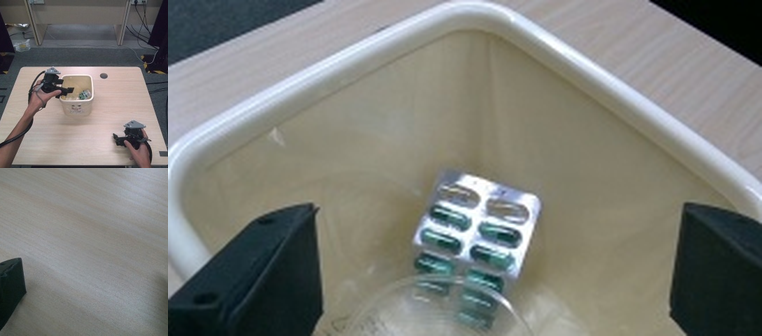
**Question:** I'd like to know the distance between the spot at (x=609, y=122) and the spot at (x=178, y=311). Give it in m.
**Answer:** 0.170 m

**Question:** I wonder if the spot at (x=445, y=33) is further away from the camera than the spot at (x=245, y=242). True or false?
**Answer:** true

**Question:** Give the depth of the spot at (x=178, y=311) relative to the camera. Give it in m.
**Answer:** 0.062 m

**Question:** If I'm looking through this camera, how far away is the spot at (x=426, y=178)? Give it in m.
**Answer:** 0.265 m

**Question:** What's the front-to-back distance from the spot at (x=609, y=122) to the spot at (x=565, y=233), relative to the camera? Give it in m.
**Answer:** 0.053 m

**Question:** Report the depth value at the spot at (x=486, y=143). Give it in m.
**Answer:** 0.258 m

